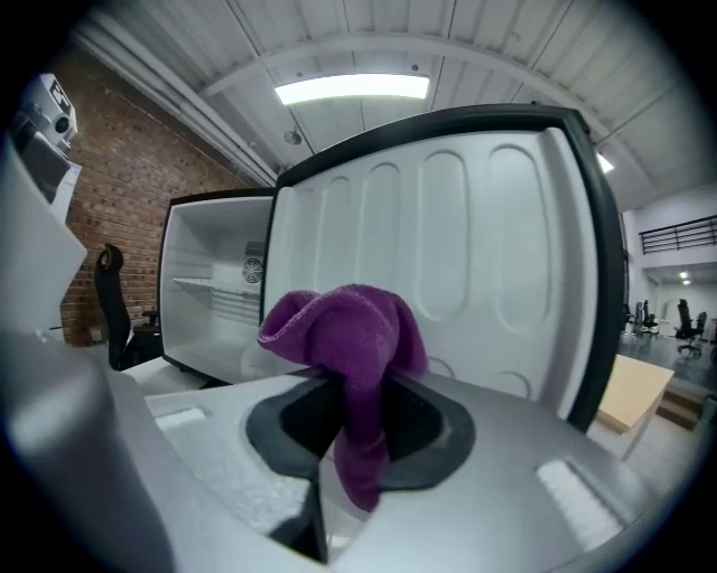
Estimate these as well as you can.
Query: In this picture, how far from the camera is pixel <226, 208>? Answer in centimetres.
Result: 31.9
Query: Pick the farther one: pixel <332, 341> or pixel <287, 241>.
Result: pixel <287, 241>
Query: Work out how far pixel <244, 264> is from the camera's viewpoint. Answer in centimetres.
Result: 47.7
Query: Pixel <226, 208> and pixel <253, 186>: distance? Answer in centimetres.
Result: 253.6
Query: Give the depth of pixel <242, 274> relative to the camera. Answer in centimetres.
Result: 47.7
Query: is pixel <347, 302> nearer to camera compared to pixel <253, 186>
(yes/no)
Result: Yes.
